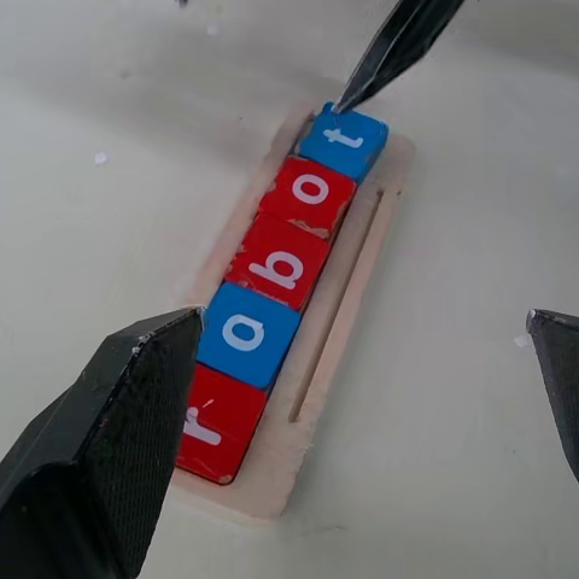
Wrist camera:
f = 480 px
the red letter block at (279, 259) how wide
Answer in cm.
Around 3.2 centimeters across.
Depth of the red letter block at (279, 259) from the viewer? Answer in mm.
About 185 millimeters from the camera.
